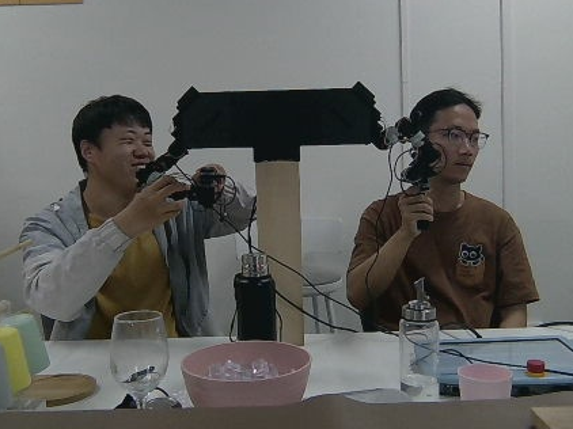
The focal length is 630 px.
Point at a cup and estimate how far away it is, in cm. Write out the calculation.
Pixel: (485, 380)
Edges: (459, 381), (511, 381)
Apparent size = 511 - 459 = 52 px
True size ≈ 7.0 cm
Depth = focal length * true size / apparent size = 630 * 7.0 / 52 = 84.8 cm
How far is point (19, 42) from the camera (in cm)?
258.7
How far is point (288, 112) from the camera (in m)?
1.325
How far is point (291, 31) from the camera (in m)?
2.636
